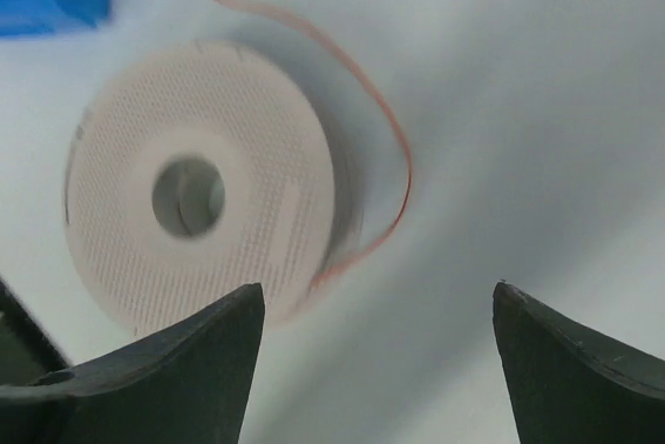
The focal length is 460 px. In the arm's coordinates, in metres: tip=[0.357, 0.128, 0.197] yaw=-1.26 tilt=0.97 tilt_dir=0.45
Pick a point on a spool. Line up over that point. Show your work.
Spool: at (188, 200)
Going straight down, the gripper lands at: (431, 281)
Error right in the picture ≈ -0.163 m
Error up in the picture ≈ 0.058 m
Picture right, in the arm's axes = (cos(yaw), sin(yaw)) = (cos(-1.26), sin(-1.26)) = (0.306, -0.952)
Picture up, in the arm's axes = (-sin(yaw), cos(yaw)) = (0.952, 0.306)
Move = error right × picture right + error up × picture up = -0.163 × (0.306, -0.952) + 0.058 × (0.952, 0.306) = (0.005, 0.173) m
New position = tip + move = (0.357, 0.128) + (0.005, 0.173) = (0.362, 0.301) m
Length of the move = √(0.005² + 0.173²) = 0.173 m
Already lined up (within 0.02 m)? 0.173 ≥ 0.02, so no
